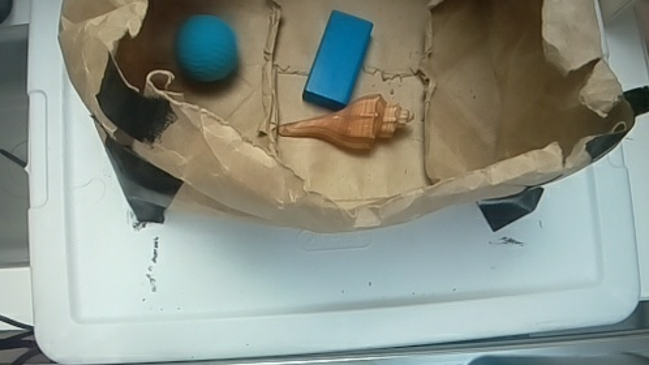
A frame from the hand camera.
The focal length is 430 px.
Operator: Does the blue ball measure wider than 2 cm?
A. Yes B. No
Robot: A.
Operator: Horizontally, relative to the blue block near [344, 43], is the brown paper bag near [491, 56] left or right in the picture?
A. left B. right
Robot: B.
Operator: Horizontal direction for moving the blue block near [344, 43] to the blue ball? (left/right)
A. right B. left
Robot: B.
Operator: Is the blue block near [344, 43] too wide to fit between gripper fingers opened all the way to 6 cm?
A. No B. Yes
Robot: A.
